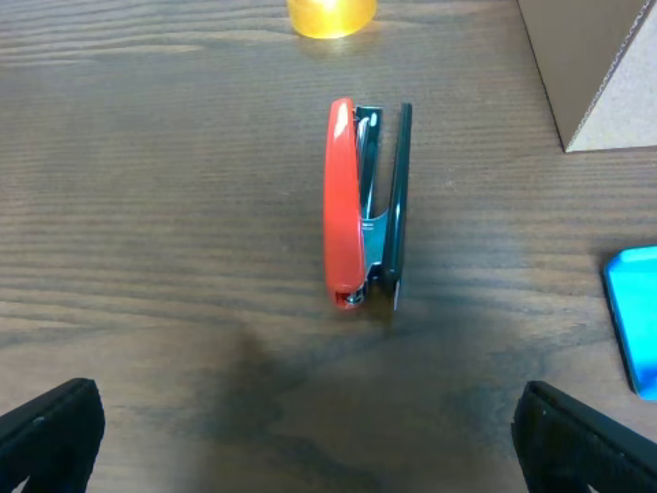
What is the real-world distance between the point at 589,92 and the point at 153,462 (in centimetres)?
22.2

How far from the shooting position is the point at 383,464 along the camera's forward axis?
157mm

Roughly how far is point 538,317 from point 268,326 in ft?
0.35

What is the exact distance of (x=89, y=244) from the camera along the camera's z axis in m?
0.21

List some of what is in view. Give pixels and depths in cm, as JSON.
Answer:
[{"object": "red stapler", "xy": [363, 206], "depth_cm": 19.1}]

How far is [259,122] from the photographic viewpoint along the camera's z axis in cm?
23.8

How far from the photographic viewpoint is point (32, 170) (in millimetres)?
240

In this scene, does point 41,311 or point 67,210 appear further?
point 67,210

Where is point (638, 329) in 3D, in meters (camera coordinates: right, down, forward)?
(0.109, 0.029, 0.162)

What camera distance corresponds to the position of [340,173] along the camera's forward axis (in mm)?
187

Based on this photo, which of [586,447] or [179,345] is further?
[179,345]

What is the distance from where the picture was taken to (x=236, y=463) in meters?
0.16

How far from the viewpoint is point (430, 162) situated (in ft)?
0.71

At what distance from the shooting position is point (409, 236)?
0.20 metres

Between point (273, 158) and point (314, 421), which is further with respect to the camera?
point (273, 158)

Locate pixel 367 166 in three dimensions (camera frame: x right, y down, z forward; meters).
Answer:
(0.018, -0.037, 0.206)

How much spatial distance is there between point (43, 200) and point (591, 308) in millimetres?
264

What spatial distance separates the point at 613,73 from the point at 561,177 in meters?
0.05
